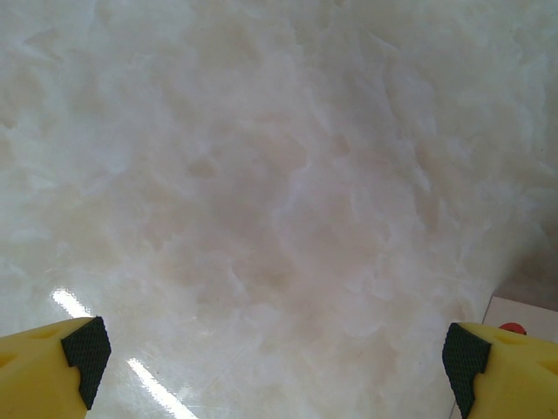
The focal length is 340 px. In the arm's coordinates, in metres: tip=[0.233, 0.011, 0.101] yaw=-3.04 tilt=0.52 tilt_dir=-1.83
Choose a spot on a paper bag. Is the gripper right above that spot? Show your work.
Paper bag: pixel (523, 317)
Spot straight below the gripper: (241, 282)
Offset right in the image ≈ 0.147 m
Offset up in the image ≈ -0.017 m
Image right, in the arm's axes = (cos(yaw), sin(yaw)) = (cos(-3.04), sin(-3.04)) = (-0.995, -0.101)
Image up, in the arm's axes = (-sin(yaw), cos(yaw)) = (0.101, -0.995)
Move = offset right × image right + offset up × image up = 0.147 × (-0.995, -0.101) + (-0.017) × (0.101, -0.995) = (-0.148, 0.002) m
Target = tip + move = (0.233, 0.011) + (-0.148, 0.002) = (0.085, 0.013) m
Distance to move = √((-0.148)² + 0.002²) = 0.148 m
Lined up (within 0.02 m)? 0.148 ≥ 0.02, so no
